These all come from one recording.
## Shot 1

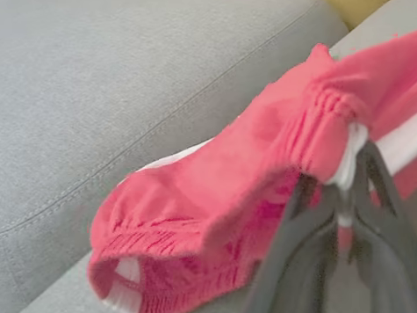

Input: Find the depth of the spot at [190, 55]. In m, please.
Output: 0.546 m.
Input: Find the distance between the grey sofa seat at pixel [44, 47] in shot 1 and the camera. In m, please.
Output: 0.676 m.
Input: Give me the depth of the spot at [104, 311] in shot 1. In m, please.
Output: 0.262 m.
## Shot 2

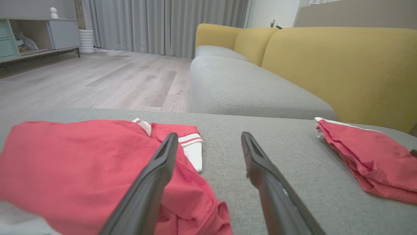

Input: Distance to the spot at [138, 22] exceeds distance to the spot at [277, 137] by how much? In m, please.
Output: 2.659 m.
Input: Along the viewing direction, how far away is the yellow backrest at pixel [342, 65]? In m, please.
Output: 0.690 m.
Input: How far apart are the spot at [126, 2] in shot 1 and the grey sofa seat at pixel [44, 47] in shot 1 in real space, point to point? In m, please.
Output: 0.154 m.
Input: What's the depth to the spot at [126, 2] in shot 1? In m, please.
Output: 0.750 m.
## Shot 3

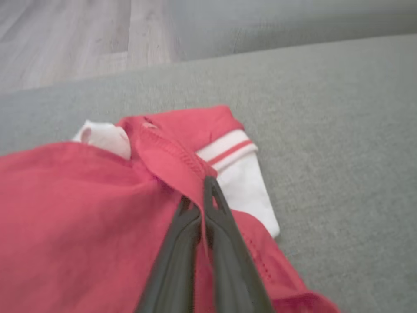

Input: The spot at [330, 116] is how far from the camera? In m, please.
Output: 0.172 m.
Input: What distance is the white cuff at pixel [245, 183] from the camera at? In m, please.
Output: 0.125 m.
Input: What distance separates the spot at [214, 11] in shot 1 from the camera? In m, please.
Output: 0.619 m.
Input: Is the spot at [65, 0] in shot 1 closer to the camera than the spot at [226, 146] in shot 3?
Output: No.
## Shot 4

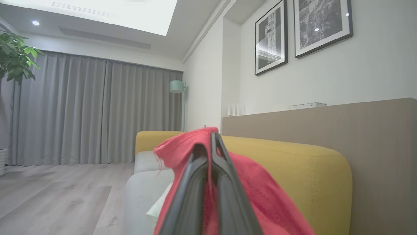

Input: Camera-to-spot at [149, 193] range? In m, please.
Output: 0.912 m.
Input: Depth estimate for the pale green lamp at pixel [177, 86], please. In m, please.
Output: 3.050 m.
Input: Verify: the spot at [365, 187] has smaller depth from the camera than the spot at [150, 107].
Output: Yes.
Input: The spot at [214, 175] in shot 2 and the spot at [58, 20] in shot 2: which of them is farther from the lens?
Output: The spot at [58, 20] in shot 2.
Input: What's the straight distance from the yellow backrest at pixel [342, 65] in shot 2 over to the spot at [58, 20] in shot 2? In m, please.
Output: 2.763 m.
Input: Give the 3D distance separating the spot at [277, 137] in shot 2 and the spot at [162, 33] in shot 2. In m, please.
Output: 3.481 m.
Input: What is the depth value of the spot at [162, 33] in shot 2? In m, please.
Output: 3.090 m.
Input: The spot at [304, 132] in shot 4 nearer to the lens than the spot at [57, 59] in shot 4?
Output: Yes.
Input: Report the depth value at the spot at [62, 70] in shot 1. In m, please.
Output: 0.591 m.
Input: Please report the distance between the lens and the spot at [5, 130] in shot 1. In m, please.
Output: 0.527 m.
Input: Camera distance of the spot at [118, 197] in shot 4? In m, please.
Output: 1.609 m.
